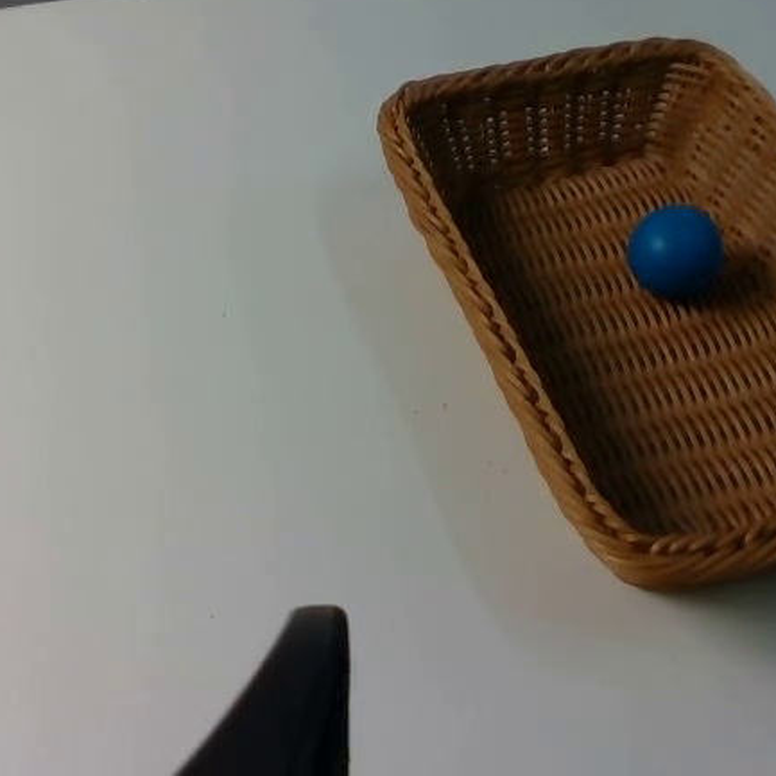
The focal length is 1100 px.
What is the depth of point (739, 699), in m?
0.415
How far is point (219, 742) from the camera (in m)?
0.084
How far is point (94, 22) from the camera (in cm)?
71.2
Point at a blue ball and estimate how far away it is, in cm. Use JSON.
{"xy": [674, 257], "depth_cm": 51.2}
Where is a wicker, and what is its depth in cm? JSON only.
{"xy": [758, 425], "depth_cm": 48.9}
